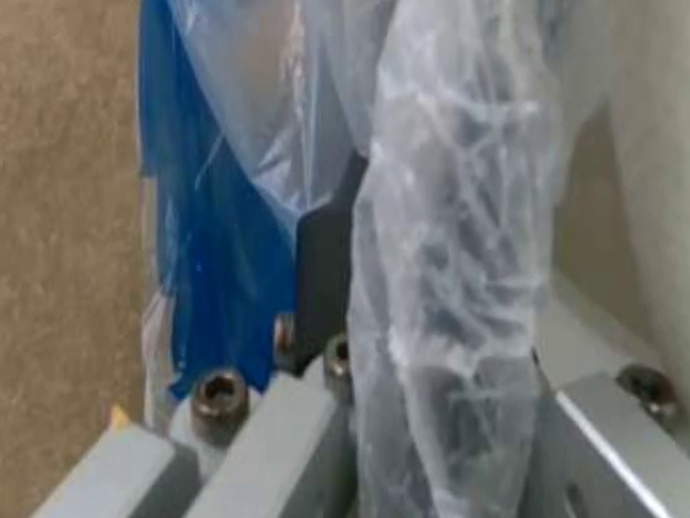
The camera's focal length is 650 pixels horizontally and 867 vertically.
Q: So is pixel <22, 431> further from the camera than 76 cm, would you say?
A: No
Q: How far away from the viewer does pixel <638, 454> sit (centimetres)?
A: 8.2 cm
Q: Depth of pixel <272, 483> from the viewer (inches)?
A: 3.1 in
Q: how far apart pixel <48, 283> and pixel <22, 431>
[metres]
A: 0.068 m
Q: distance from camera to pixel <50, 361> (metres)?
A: 0.395 m
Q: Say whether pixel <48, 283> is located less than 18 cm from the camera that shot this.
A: No
